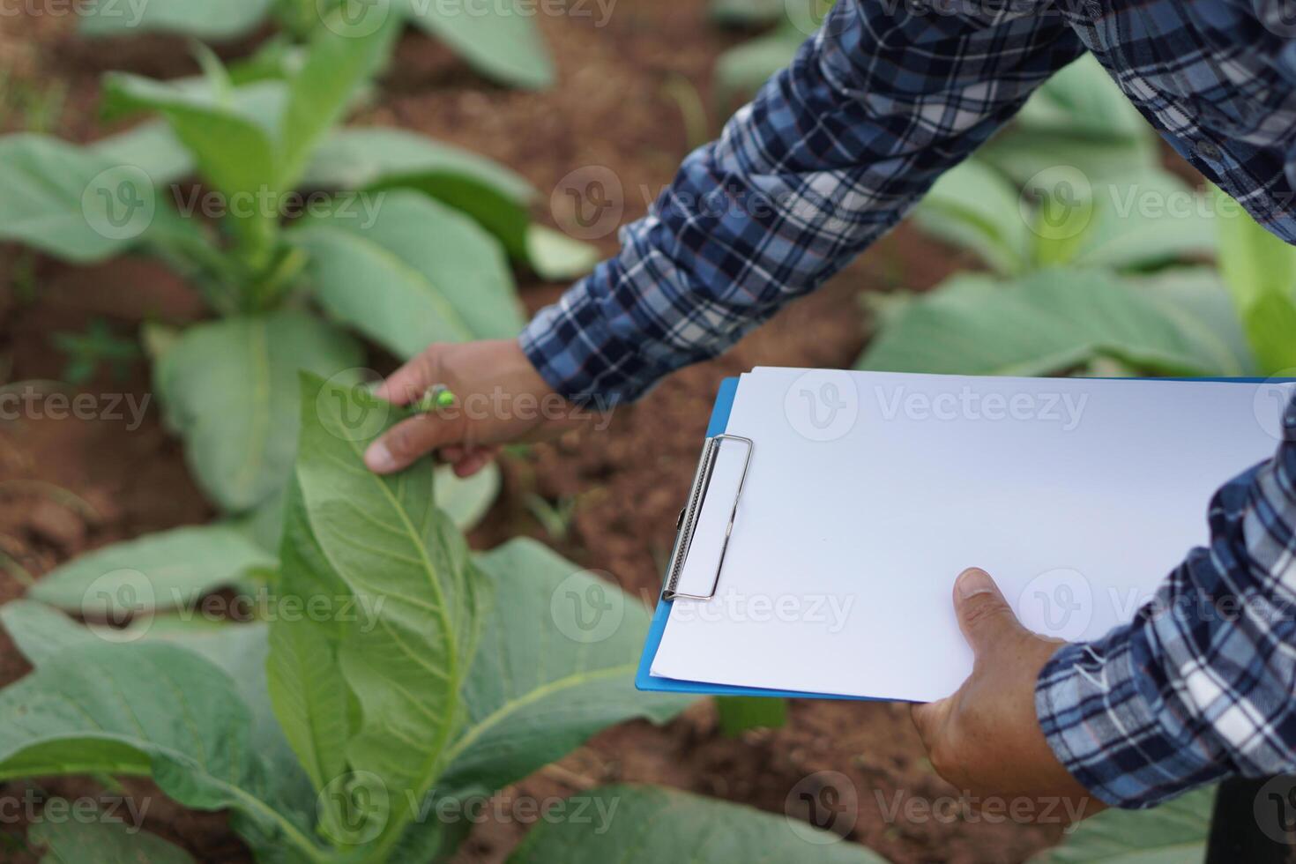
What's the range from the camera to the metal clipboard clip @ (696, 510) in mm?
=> 1028 mm
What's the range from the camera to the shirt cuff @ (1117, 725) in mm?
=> 865 mm
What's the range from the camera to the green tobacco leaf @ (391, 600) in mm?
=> 1127 mm
